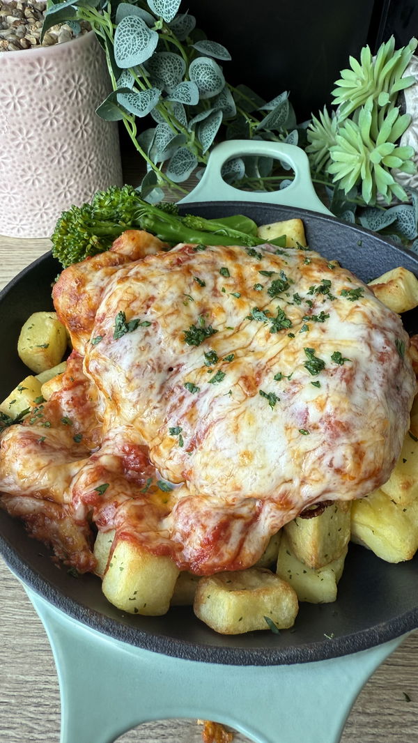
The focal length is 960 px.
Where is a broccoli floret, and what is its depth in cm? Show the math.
Pixel: (95, 224)
Edge pixels: (53, 255), (137, 194)
Apparent size = √((137 − 53)² + (255 − 194)²) = 104 px
Physical size ≈ 6.2 cm
Distance from the camera = focal length × physical size ÷ apparent size = 960 × 6.2 ÷ 104 = 57.2 cm
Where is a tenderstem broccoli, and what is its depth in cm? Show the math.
Pixel: (138, 215)
Edge pixels: (56, 226), (255, 226)
Apparent size = 255 − 56 = 199 px
Physical size ≈ 12.0 cm
Distance from the camera = focal length × physical size ÷ apparent size = 960 × 12.0 ÷ 199 = 57.9 cm
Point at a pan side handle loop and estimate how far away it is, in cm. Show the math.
Pixel: (267, 150)
Edge pixels: (204, 172), (311, 180)
Apparent size = √((311 − 204)² + (180 − 172)²) = 107 px
Physical size ≈ 7.1 cm
Distance from the camera = focal length × physical size ÷ apparent size = 960 × 7.1 ÷ 107 = 63.7 cm
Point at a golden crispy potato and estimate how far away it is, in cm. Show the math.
Pixel: (245, 601)
Edge pixels: (194, 601), (297, 601)
Apparent size = 297 − 194 = 103 px
Physical size ≈ 5.0 cm
Distance from the camera = focal length × physical size ÷ apparent size = 960 × 5.0 ÷ 103 = 46.6 cm
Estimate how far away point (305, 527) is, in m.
0.484
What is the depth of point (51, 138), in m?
0.661
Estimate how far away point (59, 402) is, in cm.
53.2
